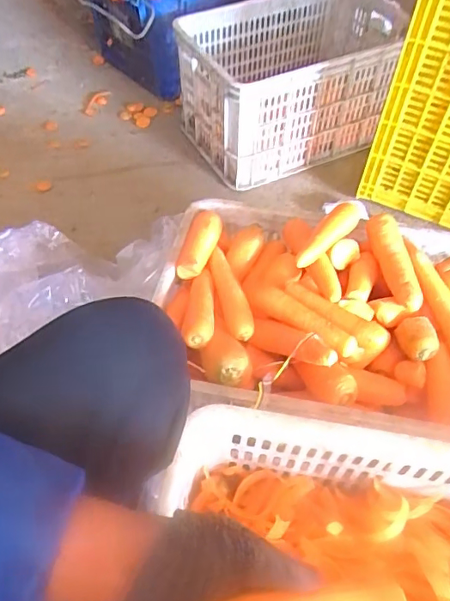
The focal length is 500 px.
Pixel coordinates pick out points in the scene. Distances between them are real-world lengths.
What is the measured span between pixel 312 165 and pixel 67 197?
25.39 inches

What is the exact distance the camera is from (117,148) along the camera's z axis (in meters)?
1.456

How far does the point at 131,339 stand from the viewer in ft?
1.437

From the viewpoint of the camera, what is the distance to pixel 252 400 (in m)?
0.611

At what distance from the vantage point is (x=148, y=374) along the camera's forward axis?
16.71 inches

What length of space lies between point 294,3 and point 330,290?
96.9 cm

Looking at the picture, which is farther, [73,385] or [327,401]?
[327,401]

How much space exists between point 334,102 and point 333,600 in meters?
1.173

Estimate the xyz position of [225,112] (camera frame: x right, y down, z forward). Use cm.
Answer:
(0.0, -42.8, 118.5)

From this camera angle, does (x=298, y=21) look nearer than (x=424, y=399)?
No

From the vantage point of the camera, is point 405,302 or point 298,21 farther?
point 298,21

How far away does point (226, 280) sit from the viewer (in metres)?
0.746

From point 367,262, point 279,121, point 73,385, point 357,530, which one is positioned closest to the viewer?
point 73,385

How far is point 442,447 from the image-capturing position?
1.757ft

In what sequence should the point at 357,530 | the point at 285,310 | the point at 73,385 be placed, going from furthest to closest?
the point at 285,310 → the point at 357,530 → the point at 73,385

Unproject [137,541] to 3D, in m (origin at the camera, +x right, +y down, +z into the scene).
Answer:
(-0.054, 0.150, 0.299)

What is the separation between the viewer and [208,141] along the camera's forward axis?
53.90 inches

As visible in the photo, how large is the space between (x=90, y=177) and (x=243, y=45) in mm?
535

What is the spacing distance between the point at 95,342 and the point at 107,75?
1.478 m

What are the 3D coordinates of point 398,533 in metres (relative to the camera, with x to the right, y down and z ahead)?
(0.203, 0.273, 0.572)

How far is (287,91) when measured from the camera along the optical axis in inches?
45.44

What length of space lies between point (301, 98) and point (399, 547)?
38.15 inches

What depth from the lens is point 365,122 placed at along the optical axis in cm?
135.8
